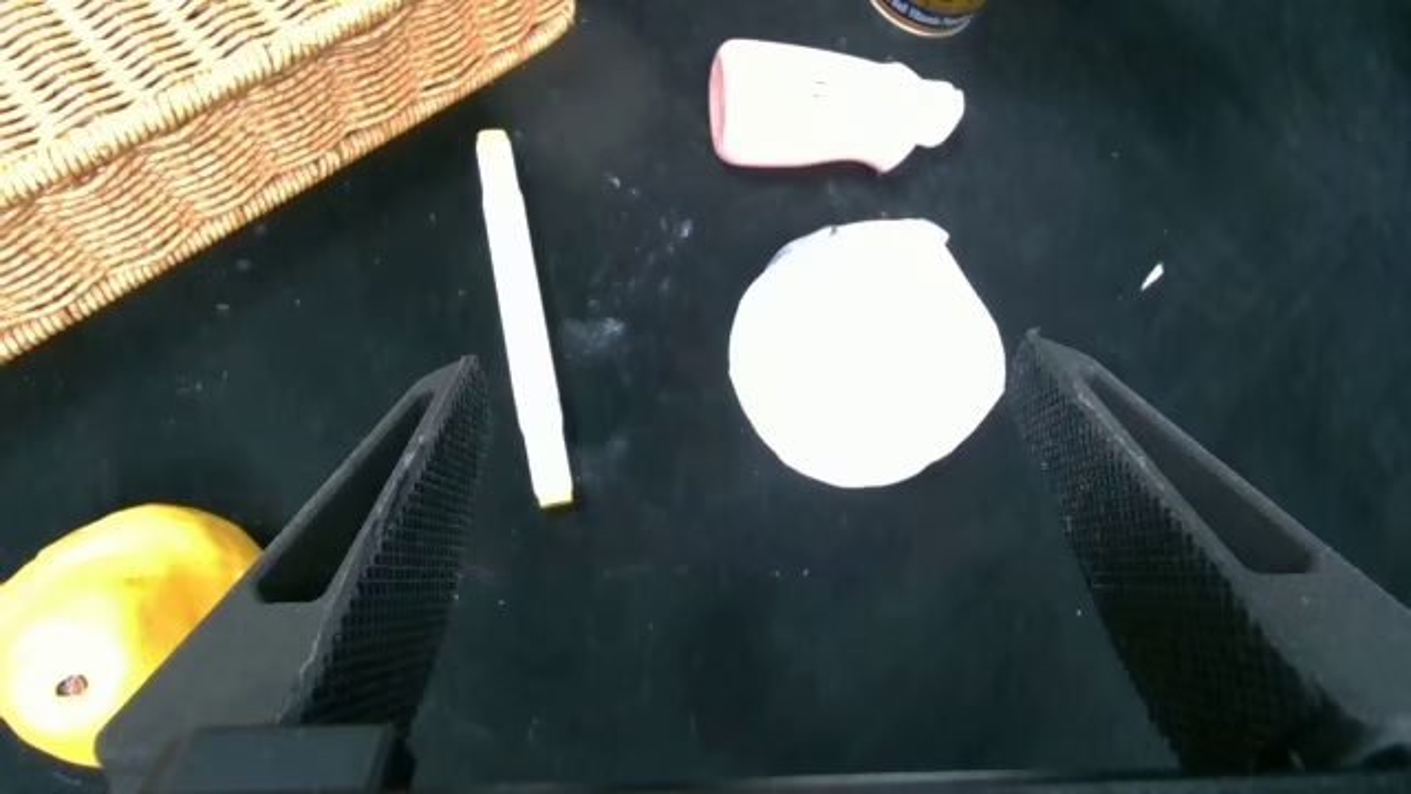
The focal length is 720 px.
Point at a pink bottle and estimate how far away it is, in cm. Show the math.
Position in the image: (810, 106)
Opposite edges: (834, 160), (838, 54)
Size in pixels = √((838 − 834)² + (160 − 54)²) = 106 px
Physical size ≈ 4.8 cm
Distance from the camera = focal length × physical size ÷ size in pixels = 720 × 4.8 ÷ 106 = 32.6 cm
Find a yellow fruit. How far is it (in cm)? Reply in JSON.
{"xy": [104, 603], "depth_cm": 16.4}
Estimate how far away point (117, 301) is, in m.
0.252
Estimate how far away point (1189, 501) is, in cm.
8.9
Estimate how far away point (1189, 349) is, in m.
0.342
